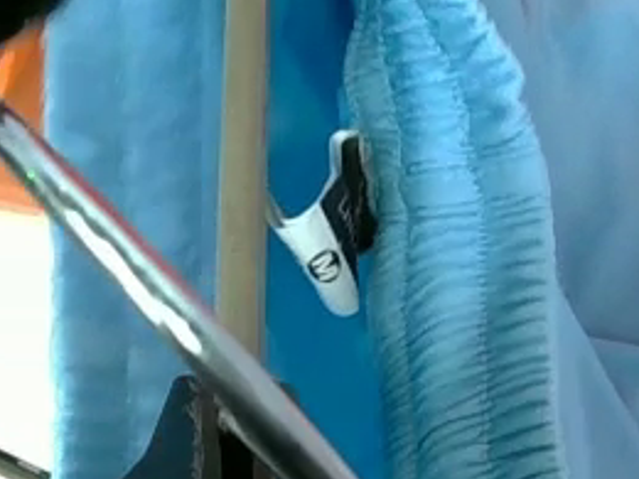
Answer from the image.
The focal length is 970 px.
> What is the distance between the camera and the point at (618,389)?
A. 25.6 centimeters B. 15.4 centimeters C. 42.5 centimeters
C
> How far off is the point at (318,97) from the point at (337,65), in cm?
0.9 centimeters.
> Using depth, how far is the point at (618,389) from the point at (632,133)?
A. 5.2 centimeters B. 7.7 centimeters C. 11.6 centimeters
C
